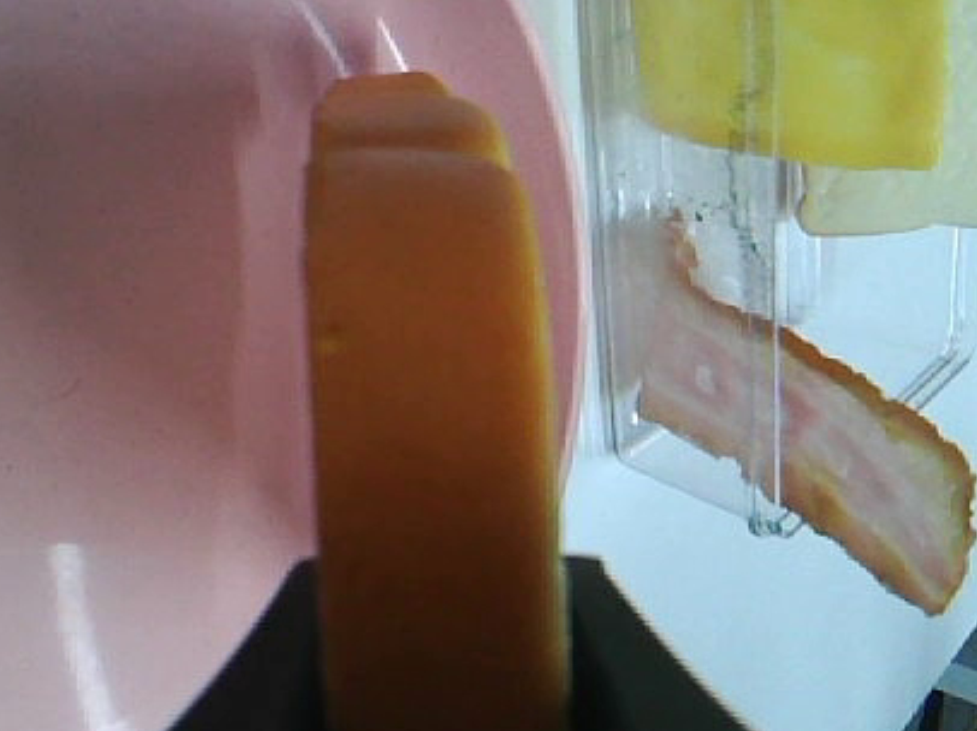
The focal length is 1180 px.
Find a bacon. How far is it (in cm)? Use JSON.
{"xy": [872, 477], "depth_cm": 26.1}
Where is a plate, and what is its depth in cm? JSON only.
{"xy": [6, 58], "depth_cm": 17.3}
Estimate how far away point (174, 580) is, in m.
0.214
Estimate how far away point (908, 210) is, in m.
0.350
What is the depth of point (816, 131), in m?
0.249
